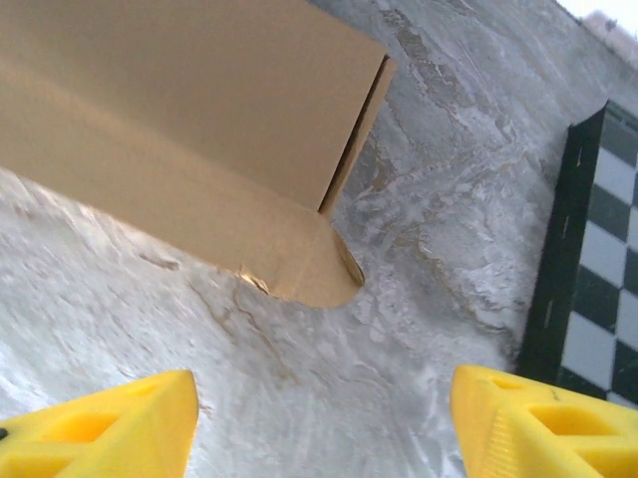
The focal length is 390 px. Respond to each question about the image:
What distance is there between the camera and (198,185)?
0.576 ft

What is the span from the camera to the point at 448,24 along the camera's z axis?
0.39 metres

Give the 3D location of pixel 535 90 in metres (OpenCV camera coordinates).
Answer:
(0.220, -0.153, 0.394)

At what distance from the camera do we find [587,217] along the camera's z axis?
303 mm

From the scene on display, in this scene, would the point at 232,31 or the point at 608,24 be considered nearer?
the point at 232,31

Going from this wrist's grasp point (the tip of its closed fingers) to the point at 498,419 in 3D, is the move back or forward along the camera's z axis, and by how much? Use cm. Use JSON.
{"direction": "back", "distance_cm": 2.3}

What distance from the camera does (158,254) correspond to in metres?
0.24

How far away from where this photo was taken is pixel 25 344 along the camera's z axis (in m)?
0.21

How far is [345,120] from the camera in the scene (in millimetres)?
236

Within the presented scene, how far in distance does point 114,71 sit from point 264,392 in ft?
0.63

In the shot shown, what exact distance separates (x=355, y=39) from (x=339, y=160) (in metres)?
0.10

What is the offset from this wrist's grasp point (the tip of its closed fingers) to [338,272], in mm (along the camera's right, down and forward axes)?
(8, -19, 96)

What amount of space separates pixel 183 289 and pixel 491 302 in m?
0.23

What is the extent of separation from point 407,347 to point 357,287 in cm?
9.8

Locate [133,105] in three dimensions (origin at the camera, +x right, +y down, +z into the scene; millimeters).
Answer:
(-88, -63, 182)

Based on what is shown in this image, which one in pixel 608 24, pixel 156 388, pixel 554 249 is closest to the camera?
pixel 156 388

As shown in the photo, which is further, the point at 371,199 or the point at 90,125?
the point at 371,199

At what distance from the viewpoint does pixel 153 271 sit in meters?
0.24

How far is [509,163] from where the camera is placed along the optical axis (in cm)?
35.2

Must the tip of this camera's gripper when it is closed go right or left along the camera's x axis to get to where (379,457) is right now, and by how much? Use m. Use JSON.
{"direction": "right", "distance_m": 0.036}

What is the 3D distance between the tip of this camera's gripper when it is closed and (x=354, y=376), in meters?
0.17

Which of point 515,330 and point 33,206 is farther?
point 515,330

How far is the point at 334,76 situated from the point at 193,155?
0.12 meters

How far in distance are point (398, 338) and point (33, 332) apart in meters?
0.22

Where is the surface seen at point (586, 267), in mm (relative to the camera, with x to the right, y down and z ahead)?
(198, 21, 286)

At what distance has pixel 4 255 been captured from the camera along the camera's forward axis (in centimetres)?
21.7

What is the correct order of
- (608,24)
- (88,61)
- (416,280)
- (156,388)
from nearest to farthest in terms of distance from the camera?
(156,388)
(88,61)
(416,280)
(608,24)
